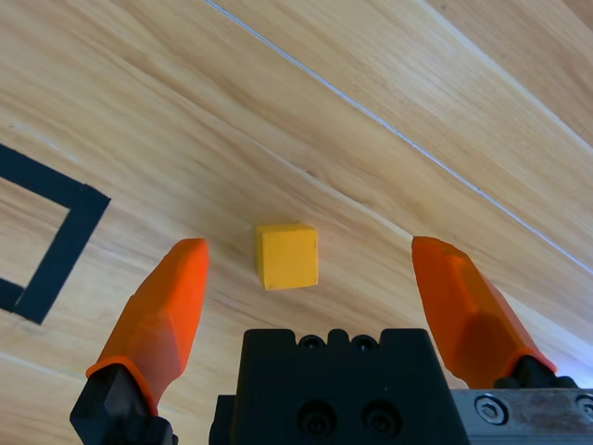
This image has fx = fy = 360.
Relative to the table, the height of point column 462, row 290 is 18.5 centimeters.
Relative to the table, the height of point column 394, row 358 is 21.4 centimeters.
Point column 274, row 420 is 22.0 centimeters above the table.
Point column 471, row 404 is 22.0 centimeters above the table.
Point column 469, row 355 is 19.1 centimeters above the table.
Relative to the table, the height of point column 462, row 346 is 18.9 centimeters.
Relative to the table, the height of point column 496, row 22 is 0.0 centimeters.
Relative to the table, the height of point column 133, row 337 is 18.3 centimeters.
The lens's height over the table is 27.8 centimeters.
